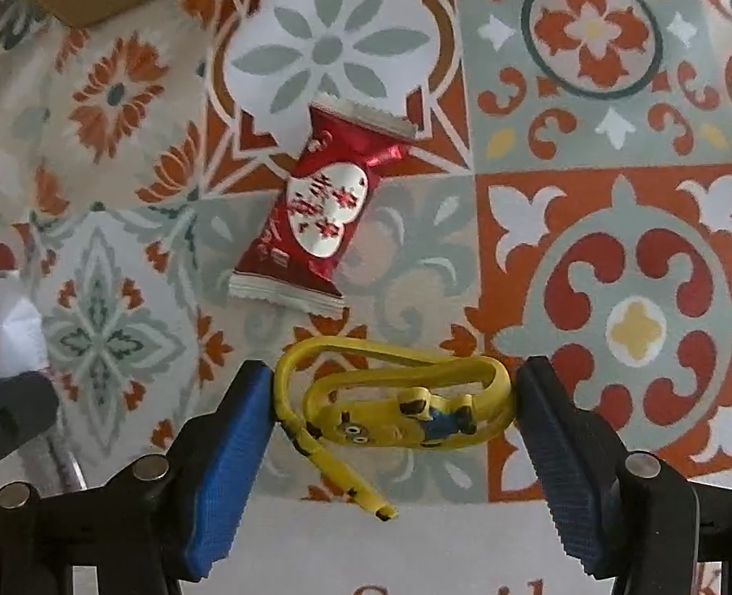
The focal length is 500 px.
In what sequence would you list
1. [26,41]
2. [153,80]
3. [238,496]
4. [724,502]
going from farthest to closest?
[26,41]
[153,80]
[238,496]
[724,502]

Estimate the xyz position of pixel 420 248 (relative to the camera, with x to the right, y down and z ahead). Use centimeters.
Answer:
(1.6, -1.5, 14.8)

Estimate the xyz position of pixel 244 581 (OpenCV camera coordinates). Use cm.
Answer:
(-4.4, 10.4, 15.7)

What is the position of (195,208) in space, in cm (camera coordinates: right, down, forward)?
(-6.0, -3.0, 16.5)

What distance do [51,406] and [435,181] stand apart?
14.3 cm

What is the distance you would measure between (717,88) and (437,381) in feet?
0.448

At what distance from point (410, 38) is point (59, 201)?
0.156 m

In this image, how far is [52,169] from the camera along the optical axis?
183 mm

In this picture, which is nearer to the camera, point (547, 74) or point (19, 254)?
point (547, 74)

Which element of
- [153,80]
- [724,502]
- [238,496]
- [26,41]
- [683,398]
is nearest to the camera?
[724,502]

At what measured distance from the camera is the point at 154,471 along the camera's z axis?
0.079m

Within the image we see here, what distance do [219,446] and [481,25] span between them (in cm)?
14.7

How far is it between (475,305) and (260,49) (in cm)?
11.6

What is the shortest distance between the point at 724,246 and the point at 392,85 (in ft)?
0.395

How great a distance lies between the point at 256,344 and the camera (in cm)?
15.8

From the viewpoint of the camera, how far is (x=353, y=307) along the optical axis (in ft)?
0.499

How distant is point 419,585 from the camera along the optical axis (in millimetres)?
145

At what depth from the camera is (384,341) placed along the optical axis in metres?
0.150

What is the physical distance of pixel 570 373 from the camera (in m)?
0.138

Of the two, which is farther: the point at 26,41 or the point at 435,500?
the point at 26,41

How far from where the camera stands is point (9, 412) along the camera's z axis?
118 mm

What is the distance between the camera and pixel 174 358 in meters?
0.165

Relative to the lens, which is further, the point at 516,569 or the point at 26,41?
the point at 26,41
